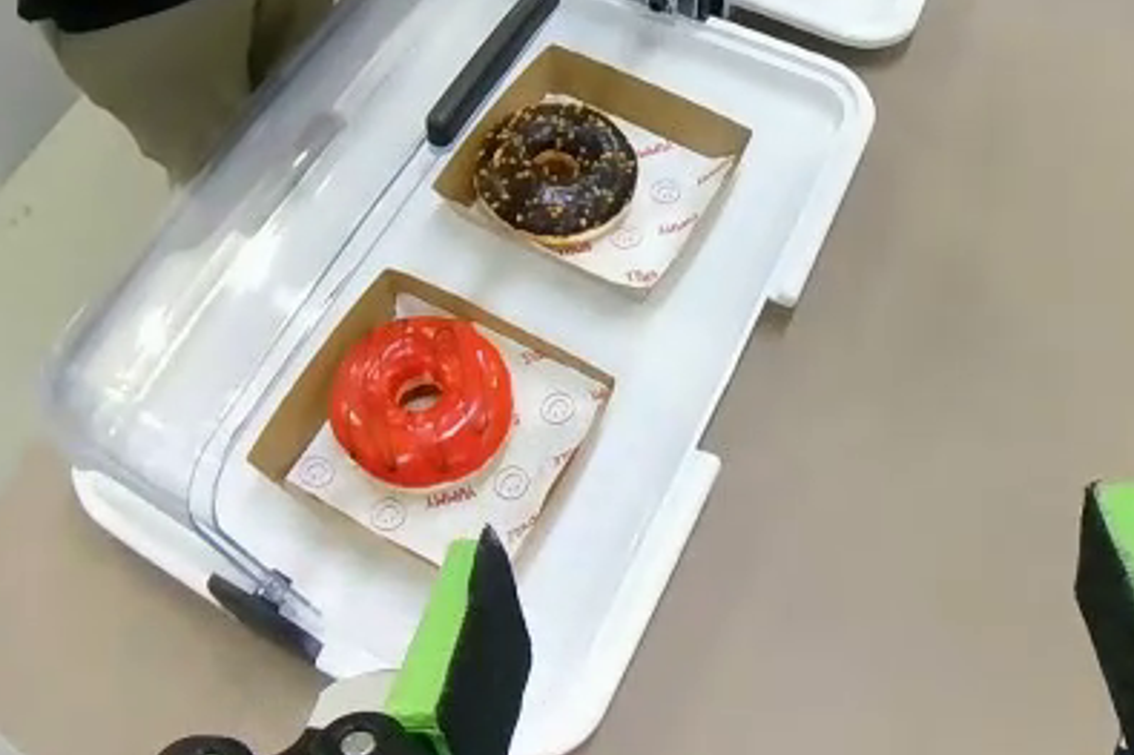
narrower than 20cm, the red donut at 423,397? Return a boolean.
True
